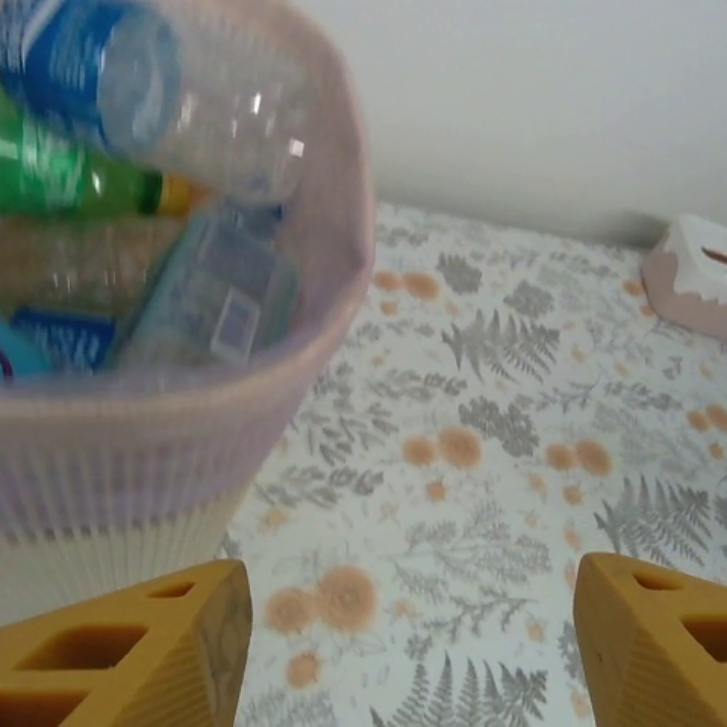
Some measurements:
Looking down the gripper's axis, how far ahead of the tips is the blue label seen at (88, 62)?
0.194 metres.
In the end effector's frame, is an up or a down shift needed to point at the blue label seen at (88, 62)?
Up.
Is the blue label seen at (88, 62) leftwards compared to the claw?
Yes.
